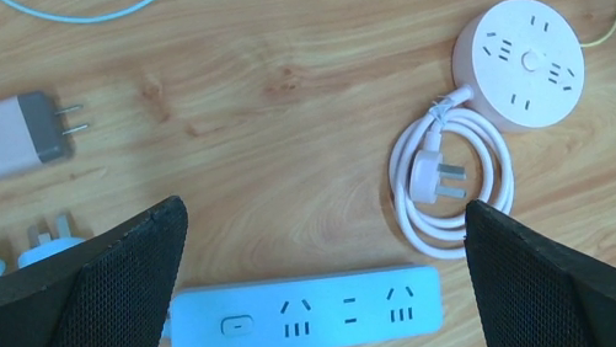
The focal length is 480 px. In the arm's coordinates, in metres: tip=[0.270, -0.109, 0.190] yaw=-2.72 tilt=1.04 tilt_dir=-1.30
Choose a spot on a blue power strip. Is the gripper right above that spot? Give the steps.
Blue power strip: pixel (301, 318)
Spot straight below the gripper: (260, 218)
Offset right in the picture ≈ 0.024 m
Offset up in the picture ≈ -0.060 m
Picture right, in the arm's axes = (cos(yaw), sin(yaw)) = (cos(-2.72), sin(-2.72)) = (-0.912, -0.409)
Picture up, in the arm's axes = (-sin(yaw), cos(yaw)) = (0.409, -0.912)
Move = offset right × picture right + offset up × picture up = 0.024 × (-0.912, -0.409) + (-0.060) × (0.409, -0.912) = (-0.046, 0.045) m
Target = tip + move = (0.270, -0.109) + (-0.046, 0.045) = (0.224, -0.064) m
Length of the move = √((-0.046)² + 0.045²) = 0.064 m
Lined up (within 0.02 m)? 0.064 ≥ 0.02, so no
